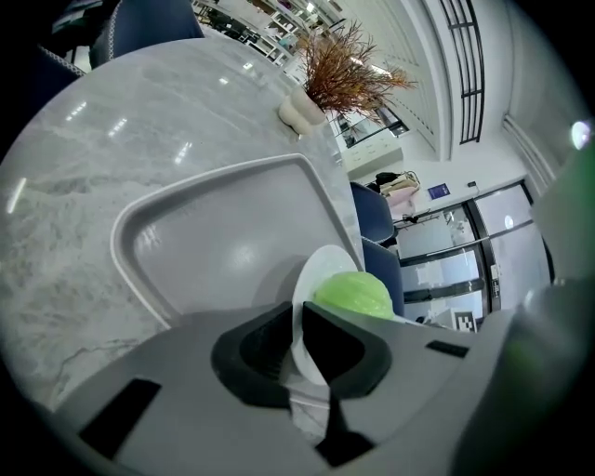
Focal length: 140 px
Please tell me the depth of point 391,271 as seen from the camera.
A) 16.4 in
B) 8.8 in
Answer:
A
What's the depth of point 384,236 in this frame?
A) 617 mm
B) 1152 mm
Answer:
A
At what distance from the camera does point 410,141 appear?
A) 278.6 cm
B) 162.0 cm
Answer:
A
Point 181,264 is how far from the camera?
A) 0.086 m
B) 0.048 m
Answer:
A
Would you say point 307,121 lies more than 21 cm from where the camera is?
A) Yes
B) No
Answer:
A
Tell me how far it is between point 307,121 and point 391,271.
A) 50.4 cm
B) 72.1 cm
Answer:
A
